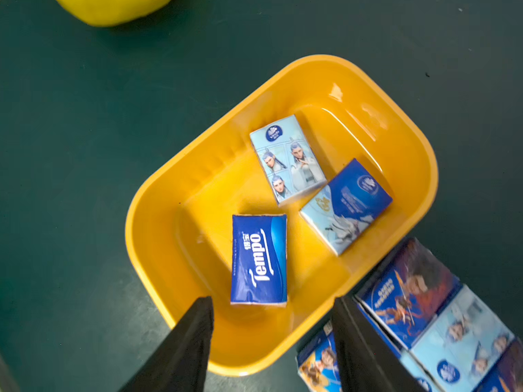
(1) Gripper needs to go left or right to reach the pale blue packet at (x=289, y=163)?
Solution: right
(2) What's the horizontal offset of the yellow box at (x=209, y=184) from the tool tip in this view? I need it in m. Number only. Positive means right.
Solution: -0.062
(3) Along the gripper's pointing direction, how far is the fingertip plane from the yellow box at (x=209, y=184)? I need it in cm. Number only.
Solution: 16.6
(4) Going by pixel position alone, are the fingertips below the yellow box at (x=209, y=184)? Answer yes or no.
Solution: yes
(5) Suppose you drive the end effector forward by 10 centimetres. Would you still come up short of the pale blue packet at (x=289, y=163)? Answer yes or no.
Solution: yes
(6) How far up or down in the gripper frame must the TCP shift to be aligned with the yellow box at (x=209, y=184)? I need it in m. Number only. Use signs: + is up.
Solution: -0.027
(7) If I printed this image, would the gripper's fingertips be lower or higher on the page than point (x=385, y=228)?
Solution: lower
